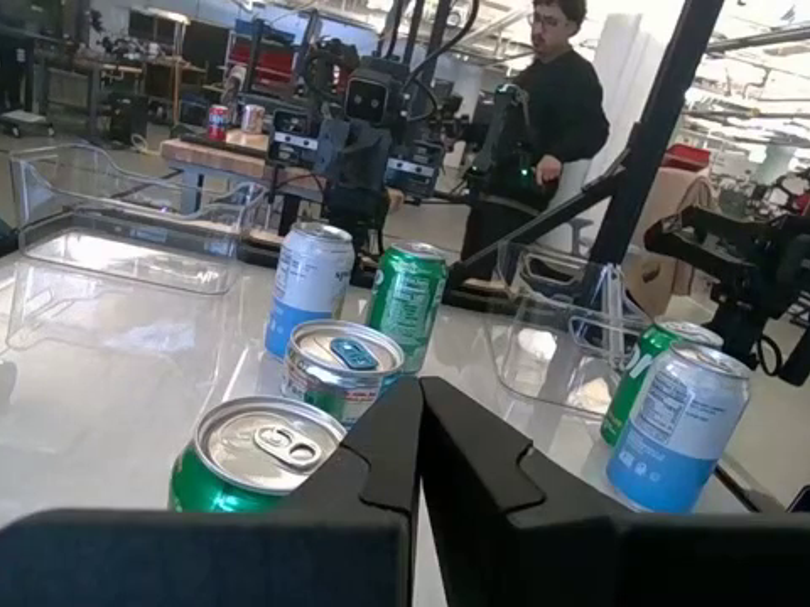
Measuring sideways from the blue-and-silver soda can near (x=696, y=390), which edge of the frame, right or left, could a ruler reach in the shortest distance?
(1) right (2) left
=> (1)
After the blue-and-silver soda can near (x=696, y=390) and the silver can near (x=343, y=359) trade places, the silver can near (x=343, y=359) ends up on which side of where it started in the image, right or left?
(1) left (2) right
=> (2)
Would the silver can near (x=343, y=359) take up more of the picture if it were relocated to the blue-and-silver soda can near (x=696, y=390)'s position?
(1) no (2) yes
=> (1)
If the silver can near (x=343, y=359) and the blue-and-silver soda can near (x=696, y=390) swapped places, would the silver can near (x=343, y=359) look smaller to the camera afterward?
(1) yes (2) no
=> (1)
